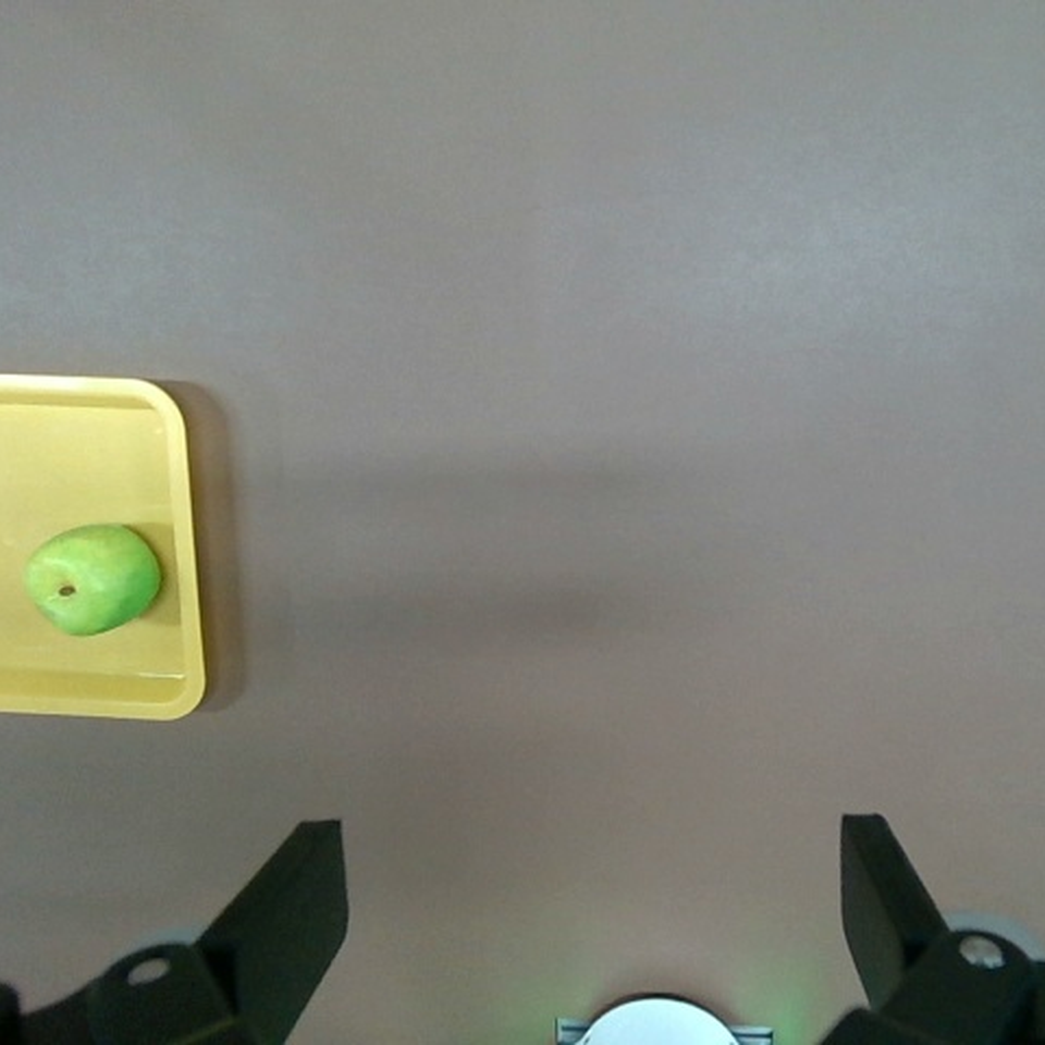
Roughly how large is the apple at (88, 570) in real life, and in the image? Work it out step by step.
Physical size ≈ 7.5 cm
Edges: (69, 531), (116, 625)
Size in the image = sqrt((116 - 69)^2 + (625 - 531)^2) = 105 px
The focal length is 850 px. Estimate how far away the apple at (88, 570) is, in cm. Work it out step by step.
Distance from the camera = focal length * physical size / size in the image = 850 * 7.5 / 105 = 60.7 cm
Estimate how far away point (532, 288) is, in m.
0.599
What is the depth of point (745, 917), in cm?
70.0
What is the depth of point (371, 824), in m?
0.701
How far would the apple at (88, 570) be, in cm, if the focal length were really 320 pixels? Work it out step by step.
Distance from the camera = focal length * physical size / size in the image = 320 * 7.5 / 105 = 22.9 cm
